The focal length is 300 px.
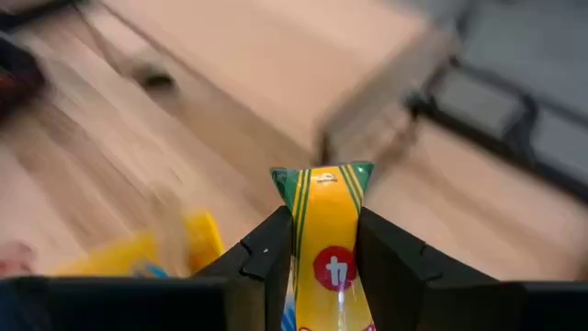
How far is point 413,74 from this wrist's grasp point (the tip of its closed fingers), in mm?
158

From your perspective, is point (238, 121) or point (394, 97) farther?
point (238, 121)

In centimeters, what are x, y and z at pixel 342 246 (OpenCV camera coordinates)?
(1.5, 2.5, 9.3)

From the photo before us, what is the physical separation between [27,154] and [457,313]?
1.652ft

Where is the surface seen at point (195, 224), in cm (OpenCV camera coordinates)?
(-9.1, 5.3, 27.3)

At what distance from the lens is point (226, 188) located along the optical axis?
355mm

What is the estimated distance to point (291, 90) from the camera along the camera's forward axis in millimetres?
233

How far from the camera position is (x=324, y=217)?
0.094 meters

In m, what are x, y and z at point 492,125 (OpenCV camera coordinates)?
(0.266, -0.055, 0.397)

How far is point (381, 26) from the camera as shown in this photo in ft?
0.917

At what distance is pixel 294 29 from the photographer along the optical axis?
0.920ft

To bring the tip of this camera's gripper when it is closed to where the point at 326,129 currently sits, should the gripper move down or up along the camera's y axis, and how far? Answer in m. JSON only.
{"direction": "up", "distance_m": 0.040}

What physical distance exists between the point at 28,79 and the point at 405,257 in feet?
1.786

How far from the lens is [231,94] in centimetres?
23.3

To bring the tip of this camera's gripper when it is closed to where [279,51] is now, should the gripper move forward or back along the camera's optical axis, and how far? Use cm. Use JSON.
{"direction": "forward", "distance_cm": 15.2}

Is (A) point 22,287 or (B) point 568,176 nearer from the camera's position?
(A) point 22,287

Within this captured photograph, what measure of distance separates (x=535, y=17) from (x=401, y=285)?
28.66 inches

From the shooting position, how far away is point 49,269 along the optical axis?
0.302m

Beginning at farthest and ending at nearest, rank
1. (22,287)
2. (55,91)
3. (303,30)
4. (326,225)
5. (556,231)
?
(55,91) → (556,231) → (303,30) → (326,225) → (22,287)

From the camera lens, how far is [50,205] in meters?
0.343

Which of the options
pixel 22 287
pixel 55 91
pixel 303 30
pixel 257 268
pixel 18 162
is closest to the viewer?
pixel 22 287

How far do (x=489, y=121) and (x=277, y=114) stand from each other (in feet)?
1.066

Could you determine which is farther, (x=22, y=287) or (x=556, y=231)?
(x=556, y=231)

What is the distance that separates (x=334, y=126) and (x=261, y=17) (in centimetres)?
18.3

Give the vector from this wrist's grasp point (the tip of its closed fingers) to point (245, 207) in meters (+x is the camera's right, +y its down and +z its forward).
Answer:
(-0.066, 0.028, 0.231)

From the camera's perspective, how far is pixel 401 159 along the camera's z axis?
0.376 meters

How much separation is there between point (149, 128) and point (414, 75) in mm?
344
